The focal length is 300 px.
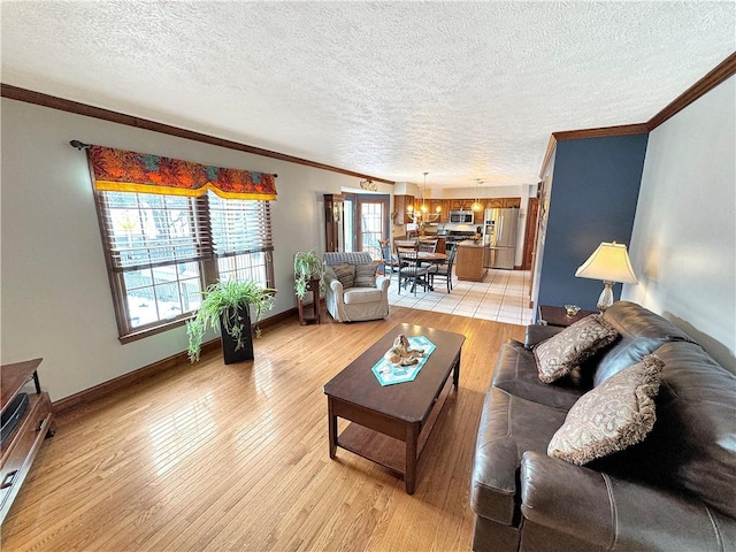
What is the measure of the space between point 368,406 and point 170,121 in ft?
9.62

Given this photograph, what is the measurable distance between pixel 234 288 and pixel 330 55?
233 cm

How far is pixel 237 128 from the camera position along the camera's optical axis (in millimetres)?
2859

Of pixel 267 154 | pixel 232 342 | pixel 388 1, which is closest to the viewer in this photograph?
pixel 388 1

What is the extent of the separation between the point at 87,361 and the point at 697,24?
4.29 meters

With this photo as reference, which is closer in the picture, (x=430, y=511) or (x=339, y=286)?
(x=430, y=511)

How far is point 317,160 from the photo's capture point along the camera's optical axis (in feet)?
15.0

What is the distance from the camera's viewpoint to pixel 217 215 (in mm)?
3453

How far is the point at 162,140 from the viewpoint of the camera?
9.19 ft

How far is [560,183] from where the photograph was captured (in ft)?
10.5

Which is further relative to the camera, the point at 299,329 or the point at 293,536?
the point at 299,329

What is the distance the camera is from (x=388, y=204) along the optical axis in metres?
7.77

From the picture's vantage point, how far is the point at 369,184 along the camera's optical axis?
21.3 feet

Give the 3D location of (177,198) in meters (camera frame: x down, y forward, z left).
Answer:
(-0.79, 3.02, 1.93)

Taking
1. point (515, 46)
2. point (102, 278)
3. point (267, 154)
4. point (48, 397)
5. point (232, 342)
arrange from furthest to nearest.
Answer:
point (267, 154) → point (232, 342) → point (102, 278) → point (48, 397) → point (515, 46)

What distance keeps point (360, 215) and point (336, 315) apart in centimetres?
323

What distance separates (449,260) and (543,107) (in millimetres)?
3667

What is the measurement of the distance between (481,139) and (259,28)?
8.70 ft

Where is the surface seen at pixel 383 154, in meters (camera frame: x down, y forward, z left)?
(-1.69, 4.16, -0.22)

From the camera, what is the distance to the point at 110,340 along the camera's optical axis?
2588 mm

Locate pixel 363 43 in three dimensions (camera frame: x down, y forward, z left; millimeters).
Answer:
(-1101, 1408, 19)

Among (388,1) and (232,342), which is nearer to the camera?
(388,1)

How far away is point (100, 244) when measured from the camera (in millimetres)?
2461
